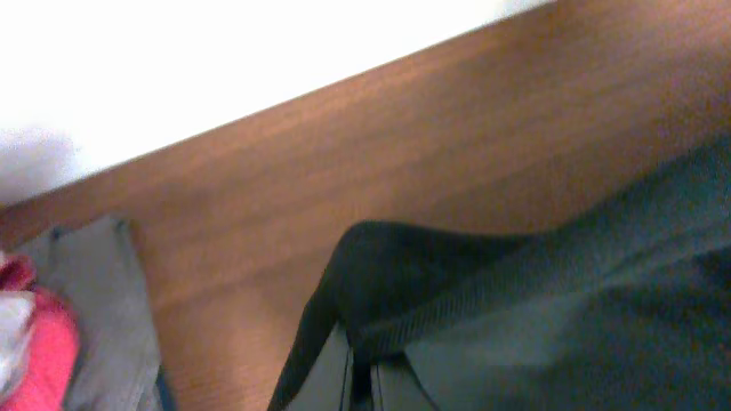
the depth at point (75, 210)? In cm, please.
34.8 cm
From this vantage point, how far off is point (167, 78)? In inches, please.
11.4 in
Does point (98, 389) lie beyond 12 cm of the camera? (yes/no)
Yes
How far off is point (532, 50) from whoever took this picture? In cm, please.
34.8 cm
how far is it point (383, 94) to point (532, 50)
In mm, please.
147 mm
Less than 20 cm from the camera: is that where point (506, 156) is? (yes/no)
No
